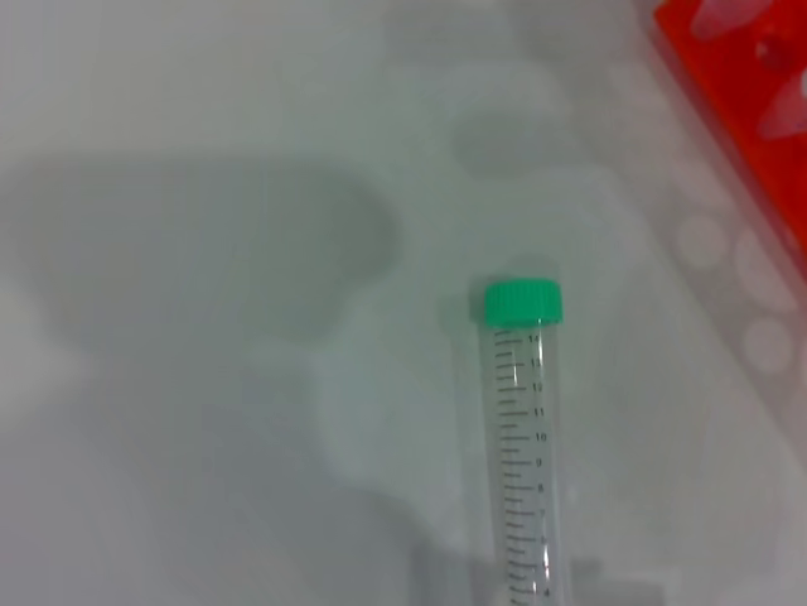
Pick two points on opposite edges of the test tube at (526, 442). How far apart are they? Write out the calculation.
True span ≈ 1.9 cm
Endpoints: (490, 444), (558, 442)
Apparent span = √((558 − 490)² + (444 − 442)²) = 68 px
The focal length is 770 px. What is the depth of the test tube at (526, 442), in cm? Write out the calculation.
Distance = focal length × true span ÷ apparent span = 770 × 1.9 ÷ 68 = 21.5 cm
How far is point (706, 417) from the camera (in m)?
0.228
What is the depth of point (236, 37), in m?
0.217
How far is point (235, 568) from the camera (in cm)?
19.5
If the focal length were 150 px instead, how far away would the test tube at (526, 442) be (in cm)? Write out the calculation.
Distance = focal length × true span ÷ apparent span = 150 × 1.9 ÷ 68 = 4.2 cm
